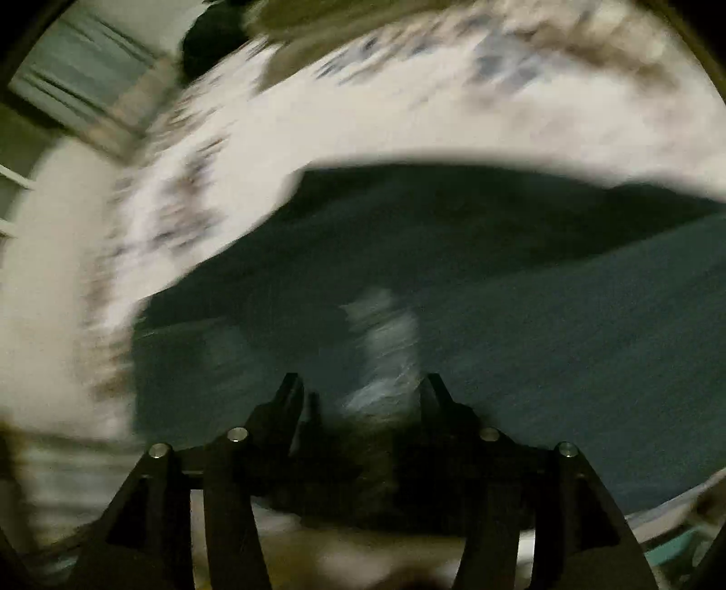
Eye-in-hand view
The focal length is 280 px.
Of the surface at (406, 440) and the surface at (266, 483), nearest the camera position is the surface at (266, 483).
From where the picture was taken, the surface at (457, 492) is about 2 in away.
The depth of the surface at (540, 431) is 4 in.
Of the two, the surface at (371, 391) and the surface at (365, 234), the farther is the surface at (365, 234).
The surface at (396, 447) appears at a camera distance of 5 in.
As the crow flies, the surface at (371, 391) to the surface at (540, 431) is 3 in.
